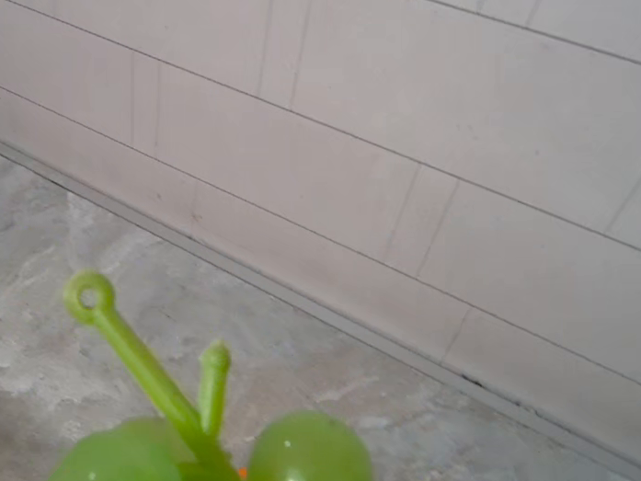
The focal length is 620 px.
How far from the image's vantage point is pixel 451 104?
558 mm

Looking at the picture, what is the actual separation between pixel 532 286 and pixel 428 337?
126 mm

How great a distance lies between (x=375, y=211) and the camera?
0.641 m

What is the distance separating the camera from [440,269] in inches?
25.56

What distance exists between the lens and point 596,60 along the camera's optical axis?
19.78 inches

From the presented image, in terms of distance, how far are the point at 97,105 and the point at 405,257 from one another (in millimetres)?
386

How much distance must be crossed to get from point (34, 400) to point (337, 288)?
1.132ft

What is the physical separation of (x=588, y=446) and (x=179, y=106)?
1.696 feet

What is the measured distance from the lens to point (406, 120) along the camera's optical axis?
0.580 m

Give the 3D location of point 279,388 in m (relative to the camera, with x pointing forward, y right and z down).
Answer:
(0.629, -0.047, 0.142)

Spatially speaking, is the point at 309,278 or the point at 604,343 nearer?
the point at 604,343

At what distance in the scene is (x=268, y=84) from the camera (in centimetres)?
60.6

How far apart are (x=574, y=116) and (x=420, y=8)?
0.139 meters

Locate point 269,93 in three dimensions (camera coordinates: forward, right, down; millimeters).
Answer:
(611, -55, -131)

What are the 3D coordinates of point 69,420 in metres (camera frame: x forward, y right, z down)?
(0.552, -0.243, 0.162)

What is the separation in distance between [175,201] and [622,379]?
48.8 cm

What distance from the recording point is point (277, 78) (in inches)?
23.62

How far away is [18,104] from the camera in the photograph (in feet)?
2.466

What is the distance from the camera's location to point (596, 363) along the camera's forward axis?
0.646m
